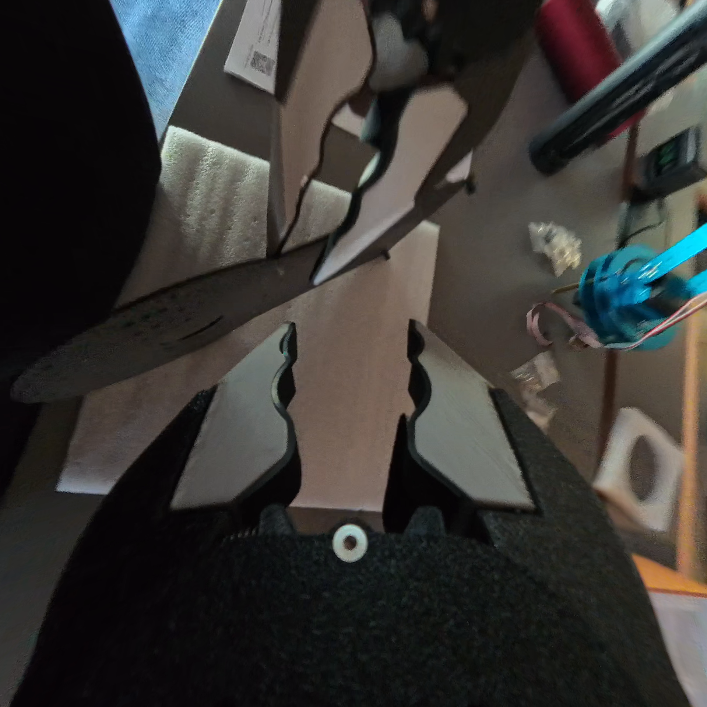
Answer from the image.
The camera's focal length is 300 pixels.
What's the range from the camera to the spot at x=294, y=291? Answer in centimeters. The depth is 22 cm.
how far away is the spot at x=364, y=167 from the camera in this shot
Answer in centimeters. The camera is 33 cm from the spot at x=364, y=167.
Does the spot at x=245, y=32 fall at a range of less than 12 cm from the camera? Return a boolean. false
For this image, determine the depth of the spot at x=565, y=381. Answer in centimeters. Roughly 38 cm.
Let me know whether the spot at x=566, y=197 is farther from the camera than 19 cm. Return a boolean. true
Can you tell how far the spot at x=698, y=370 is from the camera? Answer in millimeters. Close to 505 mm.
